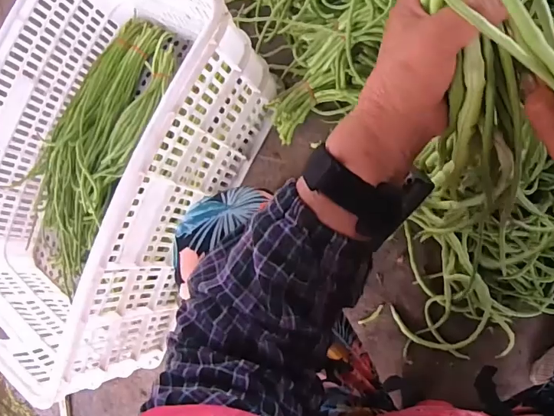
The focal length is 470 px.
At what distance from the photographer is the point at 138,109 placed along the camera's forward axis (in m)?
0.842

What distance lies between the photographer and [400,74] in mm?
248

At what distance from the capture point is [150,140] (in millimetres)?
558

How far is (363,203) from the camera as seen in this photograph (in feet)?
0.932

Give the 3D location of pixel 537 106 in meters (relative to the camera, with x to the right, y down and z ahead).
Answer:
(0.150, -0.059, 0.239)

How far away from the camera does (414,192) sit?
32.5cm

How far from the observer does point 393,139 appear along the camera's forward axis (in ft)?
0.866

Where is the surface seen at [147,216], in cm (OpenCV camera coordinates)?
(-18.5, 1.4, 64.8)

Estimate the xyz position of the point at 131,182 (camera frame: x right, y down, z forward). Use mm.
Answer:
(-184, -27, 565)

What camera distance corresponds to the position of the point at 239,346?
0.288 m

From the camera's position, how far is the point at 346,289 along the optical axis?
29.9 centimetres

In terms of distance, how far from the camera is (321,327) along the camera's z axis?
0.984ft
